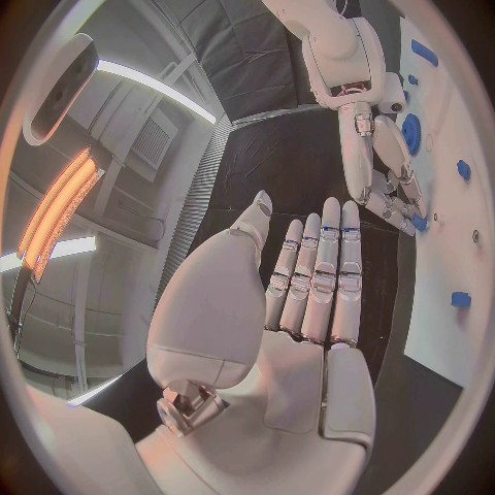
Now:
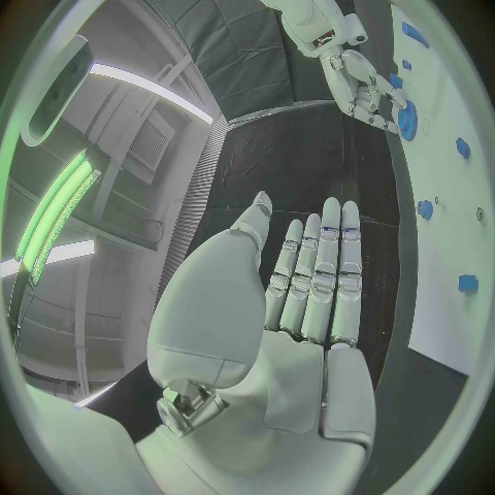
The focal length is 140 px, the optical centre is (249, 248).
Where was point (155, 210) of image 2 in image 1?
[156, 208]
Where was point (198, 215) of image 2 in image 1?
[200, 214]
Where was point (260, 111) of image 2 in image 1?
[264, 113]
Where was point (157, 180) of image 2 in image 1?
[159, 178]
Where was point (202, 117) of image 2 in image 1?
[205, 116]
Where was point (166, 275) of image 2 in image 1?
[167, 274]
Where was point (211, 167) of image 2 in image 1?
[214, 167]
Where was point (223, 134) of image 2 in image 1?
[226, 134]
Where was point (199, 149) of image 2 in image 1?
[202, 148]
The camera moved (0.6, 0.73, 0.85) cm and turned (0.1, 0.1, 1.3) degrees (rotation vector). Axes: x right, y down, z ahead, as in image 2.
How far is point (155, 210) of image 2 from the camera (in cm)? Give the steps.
Same point in image 1: (156, 208)
Lens distortion: too large to triangulate
Depth by eye ≈ 182.8 cm
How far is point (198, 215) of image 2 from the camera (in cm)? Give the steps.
Same point in image 1: (200, 214)
Lens distortion: too large to triangulate
Depth by eye ≈ 121.4 cm
